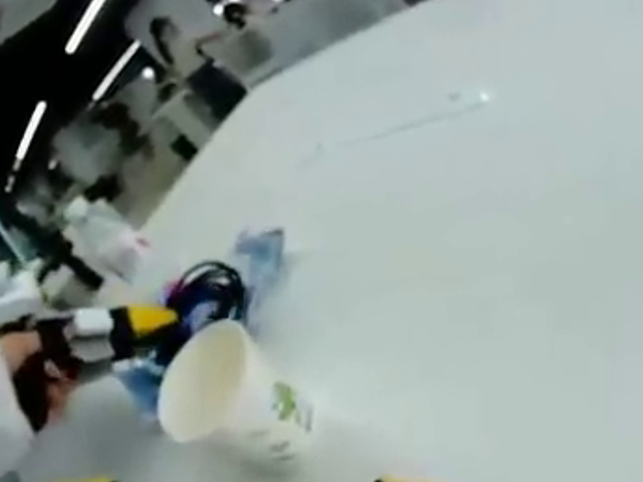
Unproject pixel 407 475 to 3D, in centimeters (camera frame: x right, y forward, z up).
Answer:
(5.0, 17.2, -11.5)

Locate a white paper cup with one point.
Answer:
(229, 397)

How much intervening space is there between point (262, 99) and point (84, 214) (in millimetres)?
684

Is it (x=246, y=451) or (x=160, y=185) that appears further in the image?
(x=160, y=185)

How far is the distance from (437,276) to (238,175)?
465 mm

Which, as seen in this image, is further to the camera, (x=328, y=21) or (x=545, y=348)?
(x=328, y=21)

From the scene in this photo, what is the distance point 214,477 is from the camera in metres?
0.23

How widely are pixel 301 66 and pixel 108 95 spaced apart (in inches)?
168.59

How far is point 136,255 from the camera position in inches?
16.60

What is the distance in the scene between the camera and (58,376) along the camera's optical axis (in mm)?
264

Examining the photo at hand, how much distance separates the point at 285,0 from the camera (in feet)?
10.59

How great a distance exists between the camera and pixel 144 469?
10.73 inches

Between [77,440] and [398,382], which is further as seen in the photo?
[77,440]

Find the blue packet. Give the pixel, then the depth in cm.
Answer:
(251, 267), 38.1 cm

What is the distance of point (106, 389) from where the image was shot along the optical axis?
1.354 feet

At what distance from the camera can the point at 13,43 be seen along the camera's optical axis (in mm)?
2794

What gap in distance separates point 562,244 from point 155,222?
0.77m

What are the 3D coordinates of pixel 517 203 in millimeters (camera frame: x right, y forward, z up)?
(142, 259, 31)

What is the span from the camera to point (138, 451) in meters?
0.29
